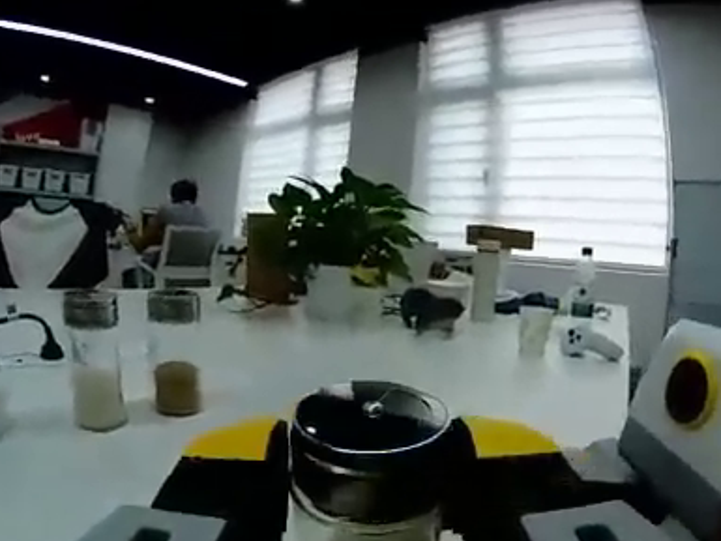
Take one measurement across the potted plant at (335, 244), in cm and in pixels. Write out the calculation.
True size ≈ 30.3 cm
Opposite edges: (285, 257), (409, 226)
Size in pixels = √((409 - 285)² + (257 - 226)²) = 128 px
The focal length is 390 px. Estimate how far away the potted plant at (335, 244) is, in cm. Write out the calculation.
Distance = focal length · true size / size in pixels = 390 · 30.3 / 128 = 92.3 cm
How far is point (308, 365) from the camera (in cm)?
55.9
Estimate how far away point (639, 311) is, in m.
1.649
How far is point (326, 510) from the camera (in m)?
0.086
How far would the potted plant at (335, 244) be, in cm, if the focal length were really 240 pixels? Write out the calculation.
Distance = focal length · true size / size in pixels = 240 · 30.3 / 128 = 56.8 cm
